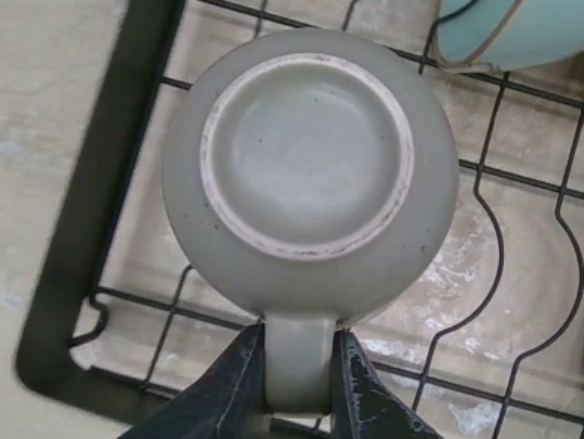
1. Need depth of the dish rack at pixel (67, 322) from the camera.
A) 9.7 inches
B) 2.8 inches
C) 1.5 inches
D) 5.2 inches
A
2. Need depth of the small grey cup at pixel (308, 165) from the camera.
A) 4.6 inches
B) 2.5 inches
A
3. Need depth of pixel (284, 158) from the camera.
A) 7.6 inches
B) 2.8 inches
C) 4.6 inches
C
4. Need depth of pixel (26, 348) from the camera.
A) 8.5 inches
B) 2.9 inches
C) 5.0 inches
A
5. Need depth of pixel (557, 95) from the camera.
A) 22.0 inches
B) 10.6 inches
B
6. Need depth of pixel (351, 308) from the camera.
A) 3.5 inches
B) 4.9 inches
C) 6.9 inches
B
